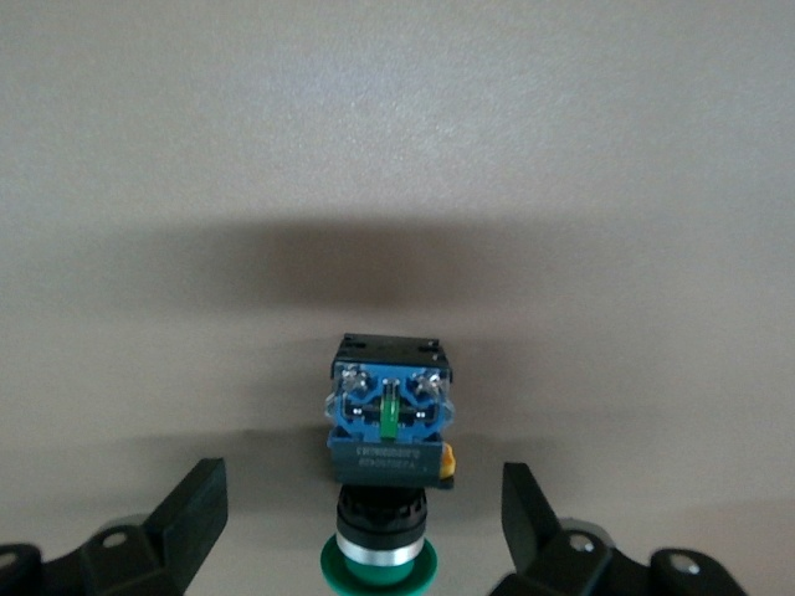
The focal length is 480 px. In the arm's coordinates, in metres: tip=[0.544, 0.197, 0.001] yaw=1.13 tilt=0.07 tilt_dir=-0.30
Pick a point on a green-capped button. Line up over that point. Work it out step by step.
Green-capped button: at (388, 428)
Going straight down, the gripper lands at: (369, 474)
Error right in the image ≈ 0.007 m
Error up in the image ≈ 0.028 m
Image right, in the arm's axes = (cos(yaw), sin(yaw)) = (cos(1.13), sin(1.13)) = (0.427, 0.904)
Image up, in the arm's axes = (-sin(yaw), cos(yaw)) = (-0.904, 0.427)
Move = error right * image right + error up * image up = 0.007 * (0.427, 0.904) + 0.028 * (-0.904, 0.427) = (-0.022, 0.018) m
Target = tip + move = (0.544, 0.197) + (-0.022, 0.018) = (0.522, 0.215) m
Distance to move = sqrt((-0.022)^2 + 0.018^2) = 0.028 m
Already lined up (within 0.02 m)? 0.028 >= 0.02, so no
